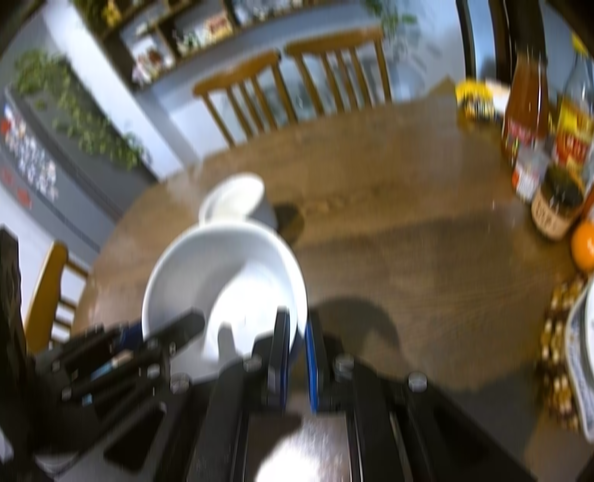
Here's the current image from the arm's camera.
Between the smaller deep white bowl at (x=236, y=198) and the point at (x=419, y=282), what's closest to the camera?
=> the point at (x=419, y=282)
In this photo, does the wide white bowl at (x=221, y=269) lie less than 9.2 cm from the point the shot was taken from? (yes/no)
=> no
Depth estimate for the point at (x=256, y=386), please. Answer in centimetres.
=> about 7.0 cm
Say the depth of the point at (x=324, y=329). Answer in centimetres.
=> about 20.2 cm
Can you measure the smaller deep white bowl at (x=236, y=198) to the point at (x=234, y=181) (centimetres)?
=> about 2.2 cm
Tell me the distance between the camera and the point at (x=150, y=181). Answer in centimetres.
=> about 127.6 cm
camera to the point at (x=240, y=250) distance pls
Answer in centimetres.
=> about 16.9 cm
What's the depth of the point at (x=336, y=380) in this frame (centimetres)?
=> about 7.3 cm
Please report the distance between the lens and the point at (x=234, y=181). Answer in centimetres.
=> about 28.3 cm
